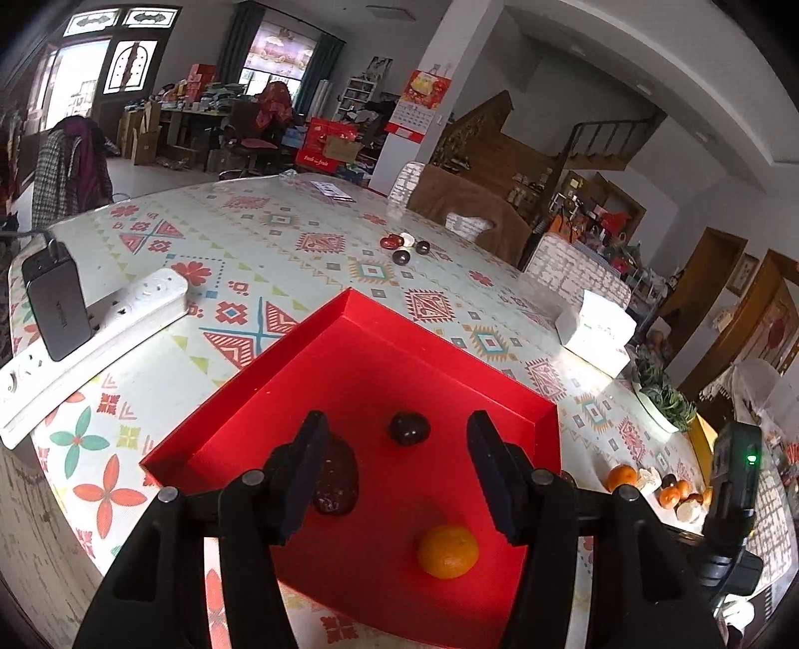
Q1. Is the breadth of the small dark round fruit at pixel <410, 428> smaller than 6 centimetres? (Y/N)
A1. Y.

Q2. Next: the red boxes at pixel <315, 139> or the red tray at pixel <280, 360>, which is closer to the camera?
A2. the red tray

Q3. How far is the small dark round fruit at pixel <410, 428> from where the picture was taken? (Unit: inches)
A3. 8.0 inches.

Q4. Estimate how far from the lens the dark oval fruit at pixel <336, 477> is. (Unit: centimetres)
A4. 15.2 centimetres from the camera.

